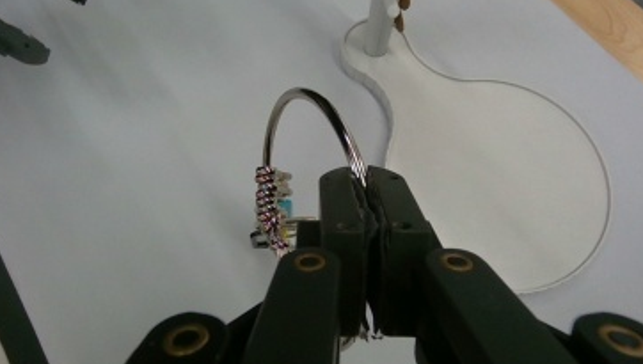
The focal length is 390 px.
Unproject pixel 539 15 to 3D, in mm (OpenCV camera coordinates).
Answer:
(198, -152, 345)

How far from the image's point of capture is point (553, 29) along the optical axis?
34.0 cm

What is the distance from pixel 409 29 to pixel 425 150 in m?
0.123

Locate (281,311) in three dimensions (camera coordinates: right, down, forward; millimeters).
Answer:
(-6, 20, 59)

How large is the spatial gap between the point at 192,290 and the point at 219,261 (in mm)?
27

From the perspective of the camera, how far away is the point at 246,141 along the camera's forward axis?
12.31 inches

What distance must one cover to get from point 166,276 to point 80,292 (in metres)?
0.062

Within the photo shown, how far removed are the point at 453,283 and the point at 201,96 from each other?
30.2cm

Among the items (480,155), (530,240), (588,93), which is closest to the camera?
(530,240)

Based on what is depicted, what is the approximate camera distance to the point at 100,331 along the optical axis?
272 millimetres

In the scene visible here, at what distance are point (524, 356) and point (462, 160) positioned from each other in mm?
258

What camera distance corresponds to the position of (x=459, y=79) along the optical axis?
0.312m

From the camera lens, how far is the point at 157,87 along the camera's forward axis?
32.9 cm

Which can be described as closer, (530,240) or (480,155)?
(530,240)

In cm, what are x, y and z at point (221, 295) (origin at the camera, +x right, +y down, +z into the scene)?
(-7.2, 8.2, 27.7)

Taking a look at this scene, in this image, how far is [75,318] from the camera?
0.901 feet

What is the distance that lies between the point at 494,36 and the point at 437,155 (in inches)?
5.36

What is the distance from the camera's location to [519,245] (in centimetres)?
27.0

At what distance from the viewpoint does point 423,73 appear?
0.314 meters

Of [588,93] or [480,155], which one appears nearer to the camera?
[480,155]

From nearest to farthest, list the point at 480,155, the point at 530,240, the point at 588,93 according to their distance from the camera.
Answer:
the point at 530,240, the point at 480,155, the point at 588,93

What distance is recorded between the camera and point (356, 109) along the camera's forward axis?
0.319m
